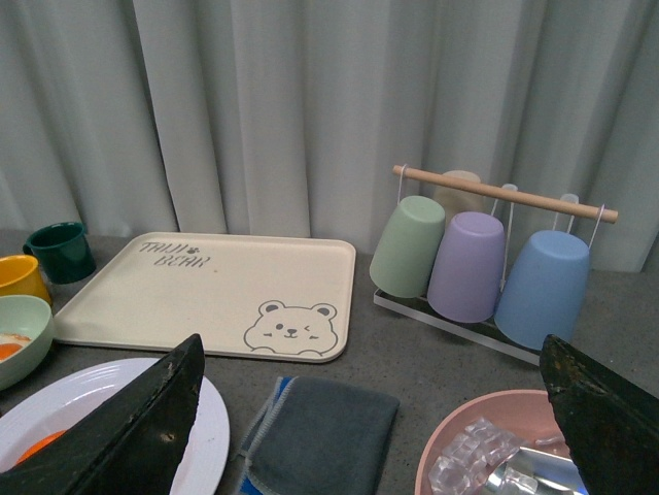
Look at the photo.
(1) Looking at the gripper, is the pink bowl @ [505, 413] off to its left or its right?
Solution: right
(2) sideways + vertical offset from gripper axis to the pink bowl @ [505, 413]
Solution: 4.9 inches to the right / 7.5 inches down
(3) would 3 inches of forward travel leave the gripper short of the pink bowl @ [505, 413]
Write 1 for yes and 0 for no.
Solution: 1
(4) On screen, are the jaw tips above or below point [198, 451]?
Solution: above
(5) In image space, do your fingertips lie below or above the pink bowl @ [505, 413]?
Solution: above
